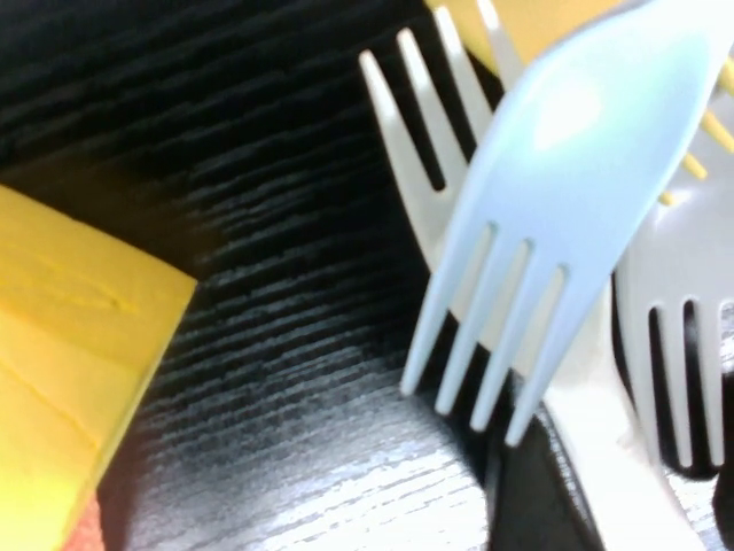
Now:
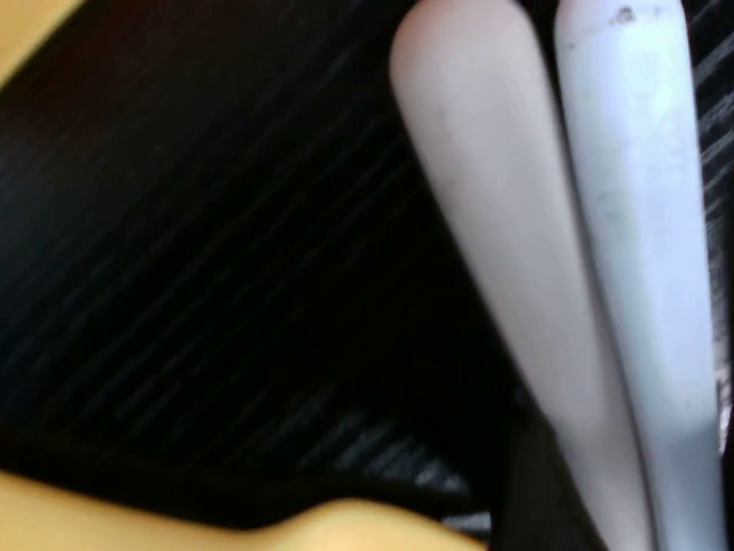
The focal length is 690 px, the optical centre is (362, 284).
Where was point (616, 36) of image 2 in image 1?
out of view
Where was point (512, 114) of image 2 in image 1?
out of view
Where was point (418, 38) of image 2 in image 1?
out of view
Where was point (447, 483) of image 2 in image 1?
out of view
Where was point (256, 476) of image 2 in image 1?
out of view
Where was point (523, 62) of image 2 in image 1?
out of view
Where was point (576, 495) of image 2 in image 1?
on the gripper
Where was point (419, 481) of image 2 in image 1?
out of view
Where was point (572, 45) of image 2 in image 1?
out of view
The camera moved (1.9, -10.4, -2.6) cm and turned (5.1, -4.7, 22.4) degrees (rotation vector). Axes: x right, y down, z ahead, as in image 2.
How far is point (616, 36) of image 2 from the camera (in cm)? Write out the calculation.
Same point in image 1: out of view, so can't triangulate
Estimated depth ≈ 9.3 cm
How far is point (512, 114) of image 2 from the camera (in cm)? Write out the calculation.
Same point in image 1: out of view, so can't triangulate
Estimated depth ≈ 9.9 cm
